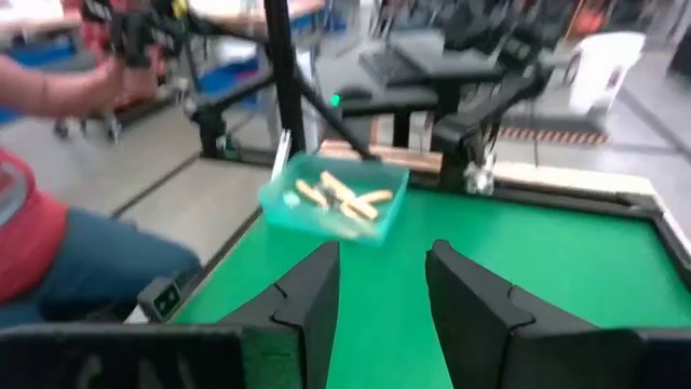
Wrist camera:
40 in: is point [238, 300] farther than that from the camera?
no
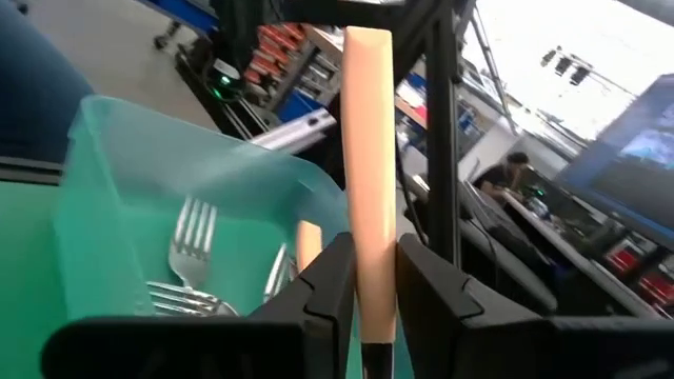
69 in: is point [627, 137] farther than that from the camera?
no
